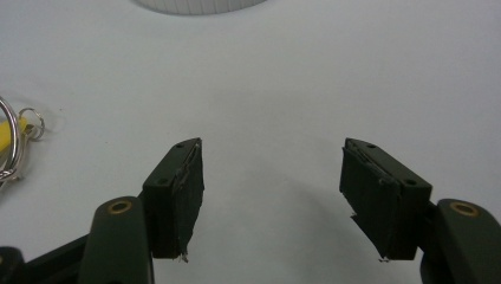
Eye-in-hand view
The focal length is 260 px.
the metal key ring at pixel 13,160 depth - 12.9 cm
